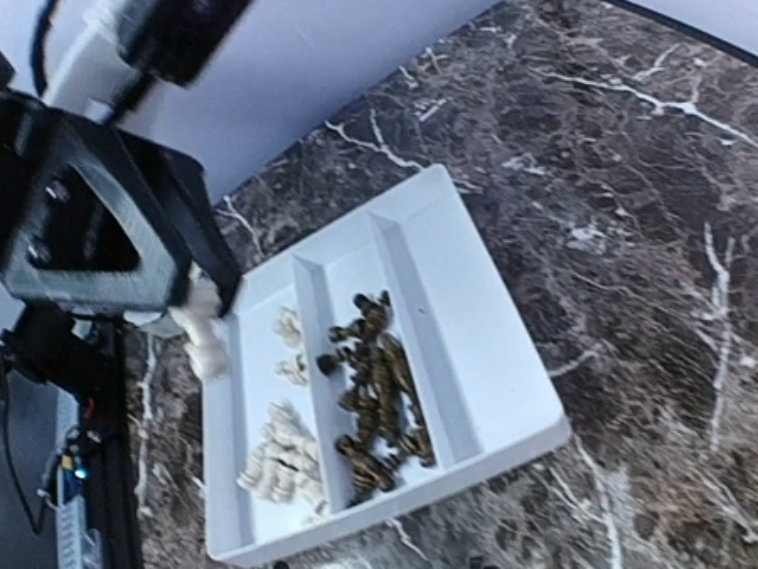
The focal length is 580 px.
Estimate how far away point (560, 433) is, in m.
0.324
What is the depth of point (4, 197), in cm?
17.4
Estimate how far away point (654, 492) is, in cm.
29.2
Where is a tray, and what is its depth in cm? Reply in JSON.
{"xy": [413, 244], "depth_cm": 49.9}
